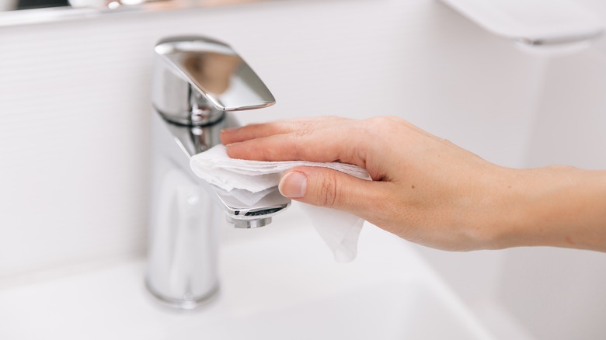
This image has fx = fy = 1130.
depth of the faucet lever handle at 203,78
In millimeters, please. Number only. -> 675
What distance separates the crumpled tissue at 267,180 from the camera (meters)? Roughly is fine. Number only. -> 0.67
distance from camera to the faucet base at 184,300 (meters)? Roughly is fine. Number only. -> 0.79
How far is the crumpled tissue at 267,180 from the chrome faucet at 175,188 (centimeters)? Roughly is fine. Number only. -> 10
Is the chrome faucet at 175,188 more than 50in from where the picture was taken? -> nope
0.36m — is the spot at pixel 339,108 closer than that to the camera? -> nope
